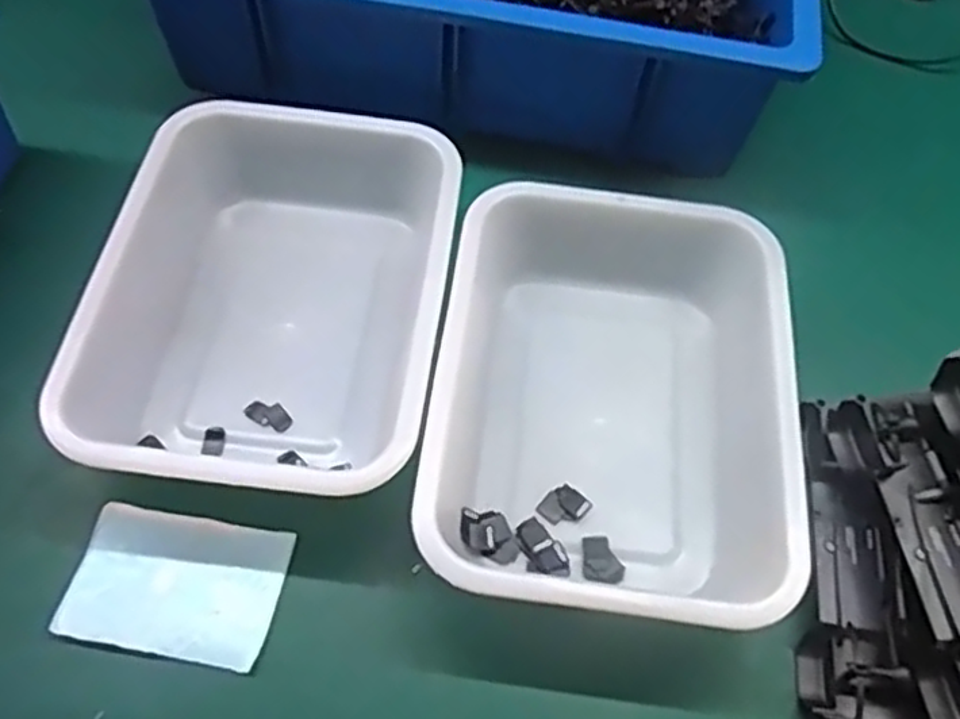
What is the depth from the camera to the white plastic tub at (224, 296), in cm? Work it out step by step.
Edge pixels: (274, 104), (218, 483)
Real size parallel to the image plane ≈ 22.2 cm
Apparent size = √((274 - 218)² + (483 - 104)²) = 383 px
Focal length ≈ 840 px
Distance from the camera = focal length · real size / apparent size = 840 · 22.2 / 383 = 48.7 cm
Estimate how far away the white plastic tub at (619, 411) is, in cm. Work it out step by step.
Edge pixels: (610, 191), (610, 612)
Real size parallel to the image plane ≈ 23.3 cm
Apparent size = 612 - 191 = 421 px
Distance from the camera = focal length · real size / apparent size = 840 · 23.3 / 421 = 46.5 cm
